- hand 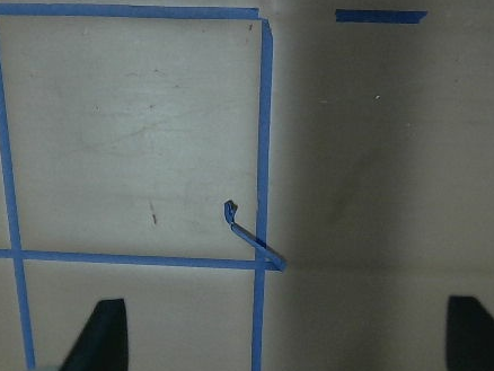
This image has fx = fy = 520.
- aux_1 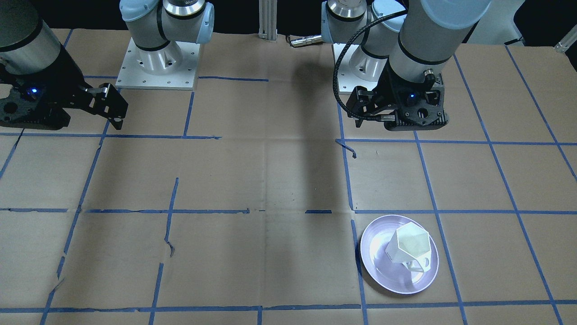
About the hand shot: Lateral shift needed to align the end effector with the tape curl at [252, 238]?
Left 0.4 in.
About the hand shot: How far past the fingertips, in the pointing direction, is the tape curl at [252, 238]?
12.9 in.
